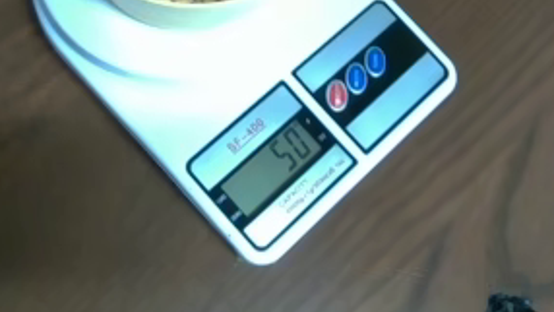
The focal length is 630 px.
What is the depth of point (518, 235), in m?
0.31
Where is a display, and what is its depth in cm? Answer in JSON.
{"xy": [285, 156], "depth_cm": 30.5}
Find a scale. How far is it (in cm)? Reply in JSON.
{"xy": [268, 103], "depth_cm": 31.0}
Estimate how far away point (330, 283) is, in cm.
30.1
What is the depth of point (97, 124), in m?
0.33
